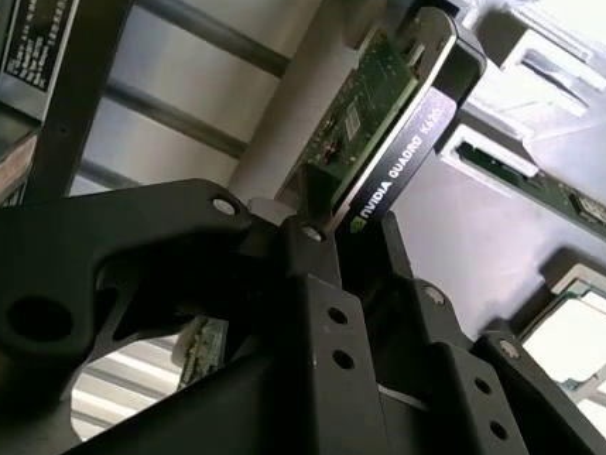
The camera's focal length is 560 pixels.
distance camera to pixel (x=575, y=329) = 0.249 metres.
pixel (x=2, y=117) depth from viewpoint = 0.202 metres.
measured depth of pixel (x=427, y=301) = 0.119 metres.
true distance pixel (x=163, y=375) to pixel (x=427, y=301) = 0.225 metres.
